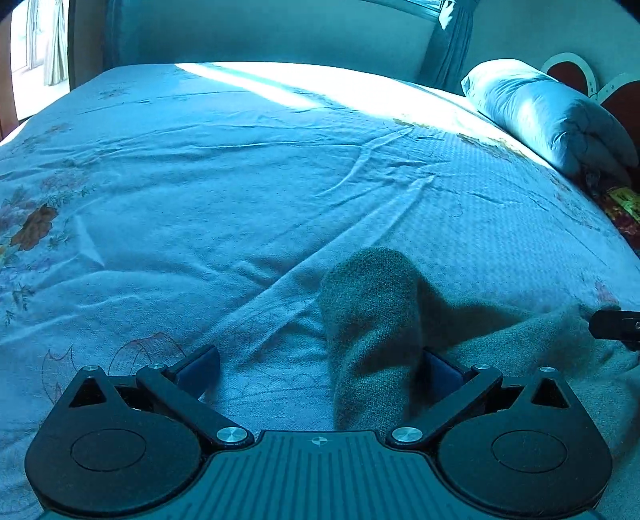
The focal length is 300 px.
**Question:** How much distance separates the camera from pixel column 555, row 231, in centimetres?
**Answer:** The camera is 30.8 centimetres from pixel column 555, row 231.

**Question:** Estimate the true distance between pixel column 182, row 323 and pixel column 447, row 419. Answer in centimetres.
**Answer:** About 13.9 centimetres apart.

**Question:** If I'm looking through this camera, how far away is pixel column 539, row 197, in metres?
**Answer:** 0.373 metres or so.

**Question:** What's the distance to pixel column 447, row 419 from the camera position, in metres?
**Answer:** 0.066 metres, roughly.

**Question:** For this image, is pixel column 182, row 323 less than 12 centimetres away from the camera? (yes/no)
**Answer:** No

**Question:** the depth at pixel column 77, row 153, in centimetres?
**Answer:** About 26.9 centimetres from the camera.

